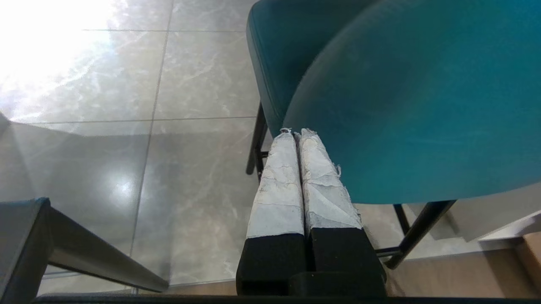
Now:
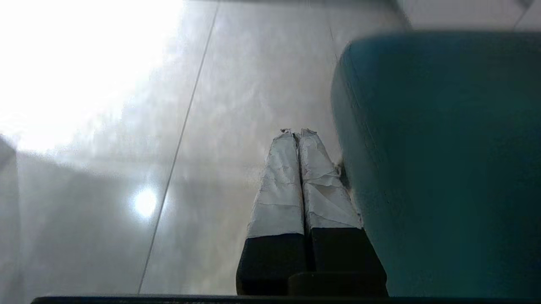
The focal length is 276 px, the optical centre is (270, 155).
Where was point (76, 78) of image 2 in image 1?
[52, 59]
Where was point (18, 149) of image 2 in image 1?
[12, 120]
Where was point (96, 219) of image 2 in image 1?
[93, 168]
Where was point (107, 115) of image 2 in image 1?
[87, 88]
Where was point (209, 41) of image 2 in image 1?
[170, 21]
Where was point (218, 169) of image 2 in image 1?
[190, 124]
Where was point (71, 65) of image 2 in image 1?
[44, 47]
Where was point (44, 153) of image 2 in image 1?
[36, 122]
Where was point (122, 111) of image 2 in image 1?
[100, 84]
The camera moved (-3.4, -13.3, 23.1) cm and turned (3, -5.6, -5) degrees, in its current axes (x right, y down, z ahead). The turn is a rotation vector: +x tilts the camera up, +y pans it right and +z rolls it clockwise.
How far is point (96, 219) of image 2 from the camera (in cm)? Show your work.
In image 1: (93, 168)
Lens distortion: small
Corrected for the turn = (93, 168) rotated by (-3, 5.6, 5) degrees = (128, 168)
Shift in y = 168 - 219 = -51 px
Pixels from centre = 168 - 155 = 13 px
Depth = (focal length * move down - pixels from centre * move ahead) / shift = (276 * (-13.3) - 13 * 23.1) / (-51) = (-3670.8 - 300.3) / (-51) = -3971.1 / (-51) = 77.9 cm
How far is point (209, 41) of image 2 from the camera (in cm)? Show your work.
In image 1: (170, 21)
Lens distortion: small
Corrected for the turn = (170, 21) rotated by (-3, 5.6, 5) degrees = (212, 35)
Shift in y = 35 - 41 = -6 px, too small to triangulate
Estimated depth ≈ 131.9 cm
